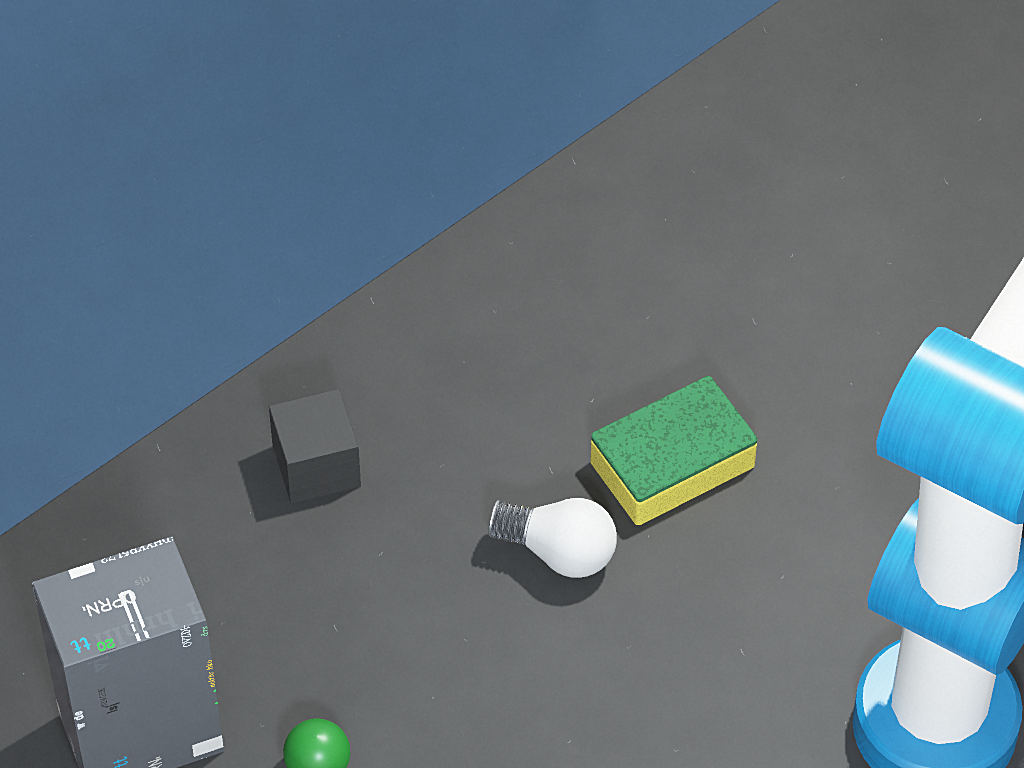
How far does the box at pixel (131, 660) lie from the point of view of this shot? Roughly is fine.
About 2.2 meters from the camera.

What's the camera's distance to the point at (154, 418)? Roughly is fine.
Approximately 3.4 meters.

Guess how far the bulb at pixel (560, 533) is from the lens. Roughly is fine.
Approximately 2.3 meters.

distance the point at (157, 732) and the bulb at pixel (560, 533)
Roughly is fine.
Estimated: 0.3 meters.

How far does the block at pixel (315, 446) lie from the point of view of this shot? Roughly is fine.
Depth: 2.4 meters.

